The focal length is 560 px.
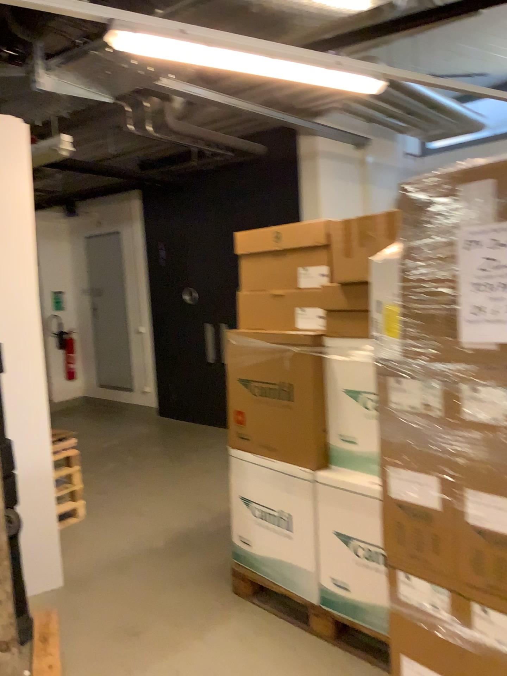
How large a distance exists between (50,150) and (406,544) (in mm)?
3584

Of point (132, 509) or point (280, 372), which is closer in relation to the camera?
point (280, 372)

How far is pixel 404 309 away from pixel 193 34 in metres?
1.70

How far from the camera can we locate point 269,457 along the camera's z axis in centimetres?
274

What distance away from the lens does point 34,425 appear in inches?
120

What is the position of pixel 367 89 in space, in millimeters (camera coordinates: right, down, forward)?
(628, -1318, 3074)

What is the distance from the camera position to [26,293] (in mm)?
2980

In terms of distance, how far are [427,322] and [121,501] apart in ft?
10.9

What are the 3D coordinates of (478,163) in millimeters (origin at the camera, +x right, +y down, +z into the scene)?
(582, -430, 1448)

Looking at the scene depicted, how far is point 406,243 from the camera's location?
1.60 m

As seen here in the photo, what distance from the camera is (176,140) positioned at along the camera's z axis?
4.82 m

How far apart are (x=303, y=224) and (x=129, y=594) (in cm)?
212

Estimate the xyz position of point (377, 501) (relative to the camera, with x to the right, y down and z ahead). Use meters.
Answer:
(0.49, 0.66, 2.18)

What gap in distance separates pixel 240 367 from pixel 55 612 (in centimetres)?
155

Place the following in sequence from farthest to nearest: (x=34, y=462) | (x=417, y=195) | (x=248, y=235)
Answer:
(x=34, y=462), (x=248, y=235), (x=417, y=195)

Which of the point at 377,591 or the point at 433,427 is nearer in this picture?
the point at 433,427

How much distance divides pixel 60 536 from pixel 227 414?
1.65 metres

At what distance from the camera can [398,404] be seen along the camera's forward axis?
1.68m

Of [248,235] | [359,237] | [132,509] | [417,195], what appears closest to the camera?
[417,195]

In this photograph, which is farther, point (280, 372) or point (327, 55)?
point (327, 55)

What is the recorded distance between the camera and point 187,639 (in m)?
2.58

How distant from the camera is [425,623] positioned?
171 cm

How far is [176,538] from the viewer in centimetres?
359
